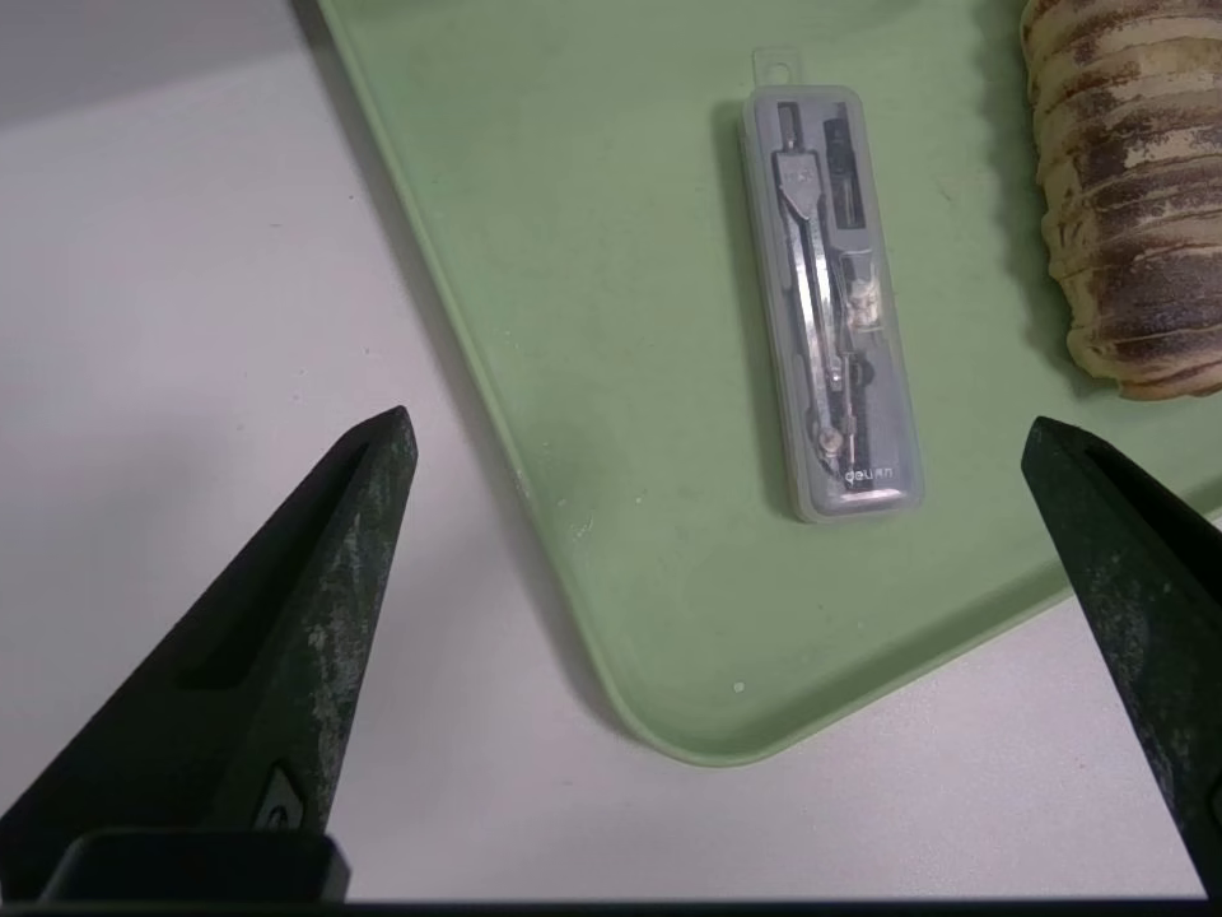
Prompt: width of the plastic case @ <821, 246>? Reply in plain English.
Response: The physical width of the plastic case @ <821, 246> comes out to 1.4 in.

Prompt: What length does the plastic case @ <821, 246> have? Reply in plain English.
Response: End to end, the plastic case @ <821, 246> spans about 4.8 in.

Prompt: How far into the scene is the plastic case @ <821, 246>, counting from the camera? Reply in plain English.
Response: The plastic case @ <821, 246> is at a depth of 9.0 in.

Prompt: How far back from the lens is the tray @ <549, 103>? Reply in plain English.
Response: Measured from the camera, the tray @ <549, 103> is 9.1 in away.

